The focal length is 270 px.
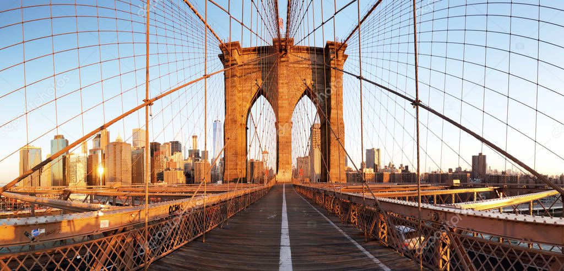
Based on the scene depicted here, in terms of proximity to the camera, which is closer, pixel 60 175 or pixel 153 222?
pixel 153 222

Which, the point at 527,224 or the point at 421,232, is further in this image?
the point at 421,232

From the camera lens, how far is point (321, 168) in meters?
38.0

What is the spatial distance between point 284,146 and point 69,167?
26244 millimetres

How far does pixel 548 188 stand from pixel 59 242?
73.0ft

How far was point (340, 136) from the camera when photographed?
33688 mm

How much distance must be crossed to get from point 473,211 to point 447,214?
0.88 feet

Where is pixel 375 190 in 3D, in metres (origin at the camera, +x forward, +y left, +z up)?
(13.29, -4.68, -2.73)

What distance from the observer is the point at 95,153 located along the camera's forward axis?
15.1 metres

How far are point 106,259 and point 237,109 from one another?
30892mm

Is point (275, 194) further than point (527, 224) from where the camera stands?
Yes

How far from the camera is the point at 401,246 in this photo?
175 inches

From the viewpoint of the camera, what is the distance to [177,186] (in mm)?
18344

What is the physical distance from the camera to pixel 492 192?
1448cm

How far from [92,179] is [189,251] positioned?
18.6 metres

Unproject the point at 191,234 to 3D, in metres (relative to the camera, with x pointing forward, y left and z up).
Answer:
(5.51, 1.88, -2.06)

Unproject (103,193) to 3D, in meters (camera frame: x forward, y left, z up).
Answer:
(11.63, 7.85, -2.54)

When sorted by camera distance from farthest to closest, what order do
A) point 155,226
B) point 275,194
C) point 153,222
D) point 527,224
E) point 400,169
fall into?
1. point 400,169
2. point 275,194
3. point 153,222
4. point 155,226
5. point 527,224

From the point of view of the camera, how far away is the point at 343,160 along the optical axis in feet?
121

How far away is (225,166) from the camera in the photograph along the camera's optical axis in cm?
3266

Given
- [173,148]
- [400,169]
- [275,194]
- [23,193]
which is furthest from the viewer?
[400,169]

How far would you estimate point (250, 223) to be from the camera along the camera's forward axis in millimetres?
8141

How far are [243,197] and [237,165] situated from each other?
69.2 ft
